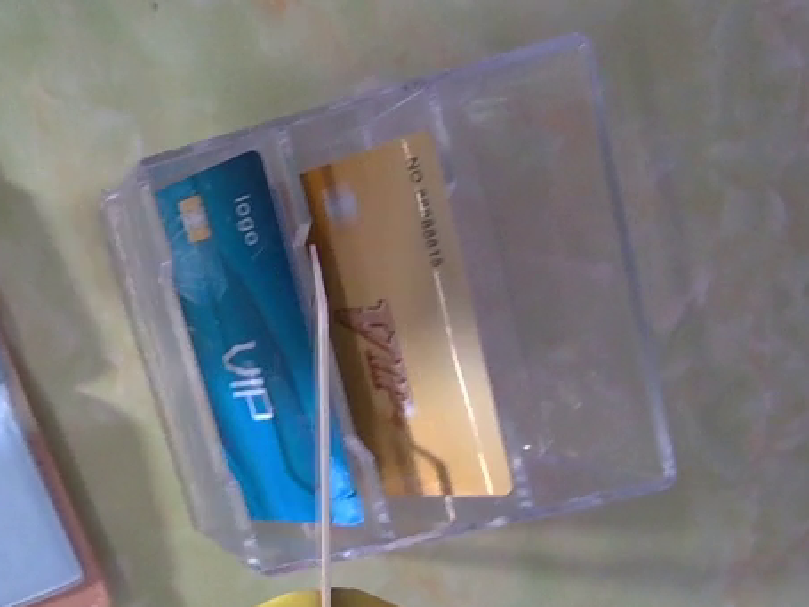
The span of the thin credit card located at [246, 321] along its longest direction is 9.3cm.
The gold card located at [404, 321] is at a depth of 16.5cm.
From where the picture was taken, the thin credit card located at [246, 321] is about 17.4cm away.
